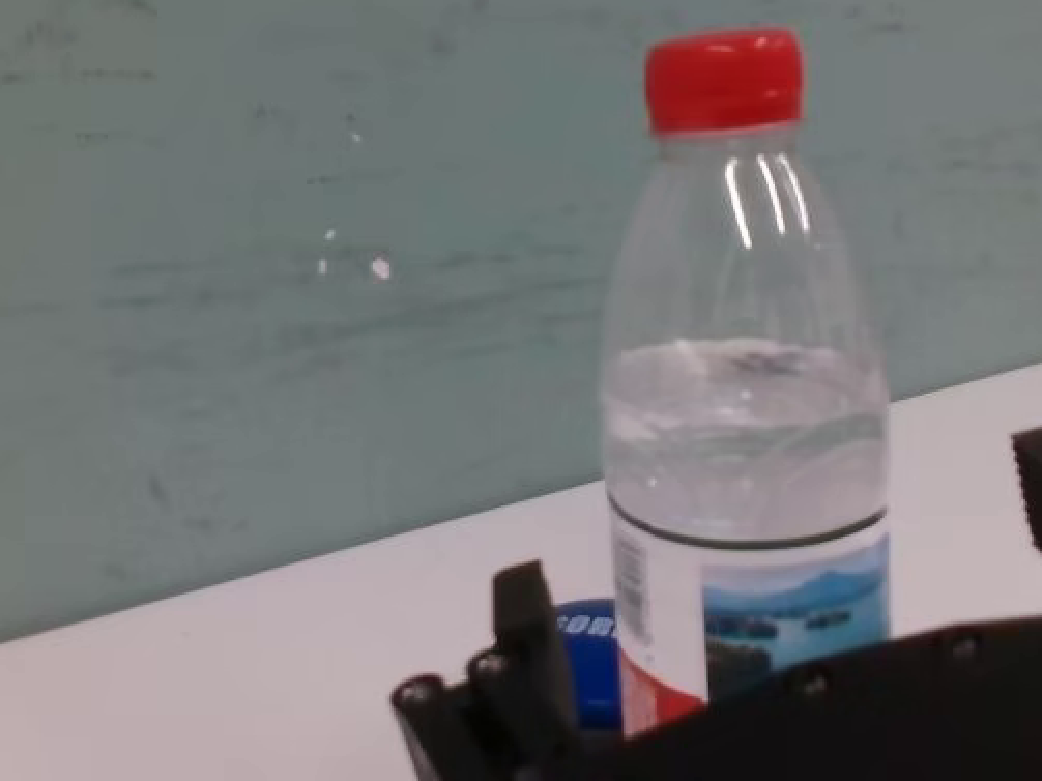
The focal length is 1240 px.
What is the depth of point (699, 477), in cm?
25.8
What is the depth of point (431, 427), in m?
0.57
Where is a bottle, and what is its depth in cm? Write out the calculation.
Position in the image: (744, 398)
Opposite edges: (602, 389), (880, 367)
Size in the image = √((880 - 602)² + (389 - 367)²) = 279 px
Real size ≈ 6.0 cm
Depth = focal length × real size / size in the image = 1240 × 6.0 / 279 = 26.7 cm
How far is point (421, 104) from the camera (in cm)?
53.4
